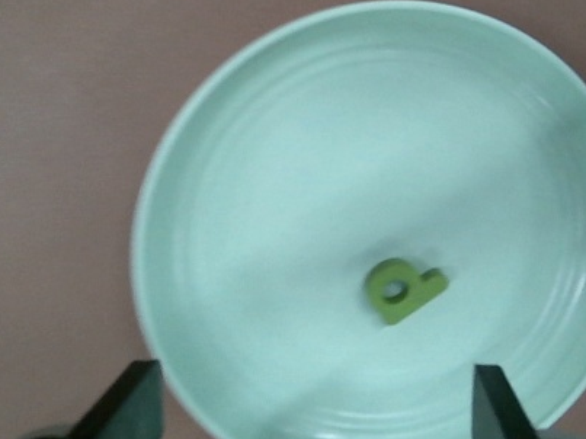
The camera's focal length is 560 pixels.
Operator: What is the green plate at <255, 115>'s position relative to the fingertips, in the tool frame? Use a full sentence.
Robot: The three-part move needed to put the fingertips on the green plate at <255, 115> is 2.8cm to the left, 7.6cm up and 6.2cm forward.
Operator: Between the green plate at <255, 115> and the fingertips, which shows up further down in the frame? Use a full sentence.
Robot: In the frame, the fingertips appear further down.
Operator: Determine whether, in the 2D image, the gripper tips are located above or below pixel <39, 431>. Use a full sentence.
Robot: The gripper tips appear above pixel <39, 431> in the 2D image.
